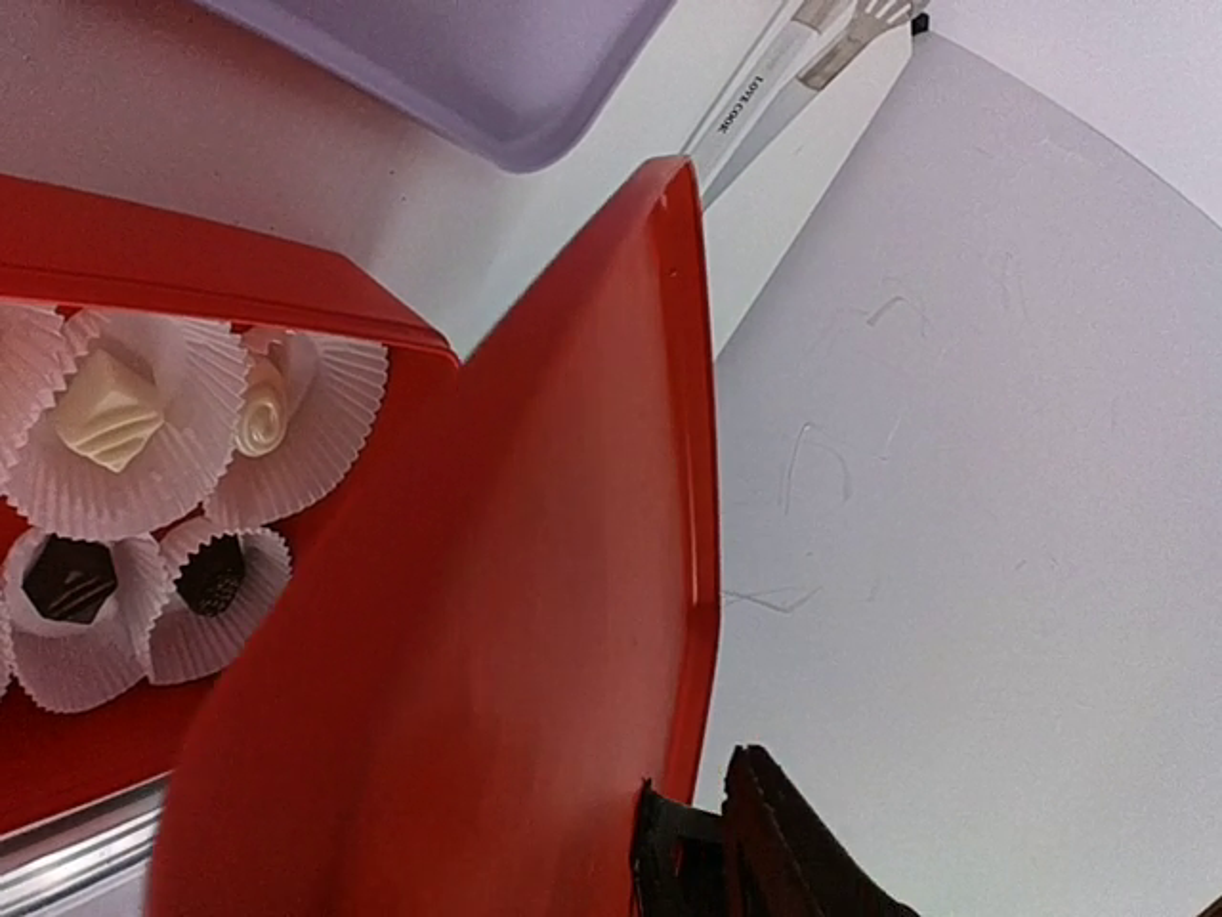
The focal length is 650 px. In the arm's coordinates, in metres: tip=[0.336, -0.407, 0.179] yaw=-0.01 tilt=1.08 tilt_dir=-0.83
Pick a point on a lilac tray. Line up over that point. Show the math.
Lilac tray: pixel (510, 77)
Where the gripper would land: (113, 310)
Offset right in the picture ≈ 0.146 m
Offset up in the picture ≈ -0.021 m (measured parallel to the ground, though from here the point appears above the landing spot)
Picture right, in the arm's axes = (cos(yaw), sin(yaw)) = (cos(-0.01), sin(-0.01)) = (1.000, -0.010)
Picture up, in the arm's axes = (-sin(yaw), cos(yaw)) = (0.010, 1.000)
Move = offset right × picture right + offset up × picture up = 0.146 × (1.000, -0.010) + (-0.021) × (0.010, 1.000) = (0.146, -0.022) m
New position = tip + move = (0.336, -0.407) + (0.146, -0.022) = (0.482, -0.429) m
Distance to move = √(0.146² + (-0.022)²) = 0.148 m
Lined up before moving (within 0.02 m)? 0.148 ≥ 0.02, so no
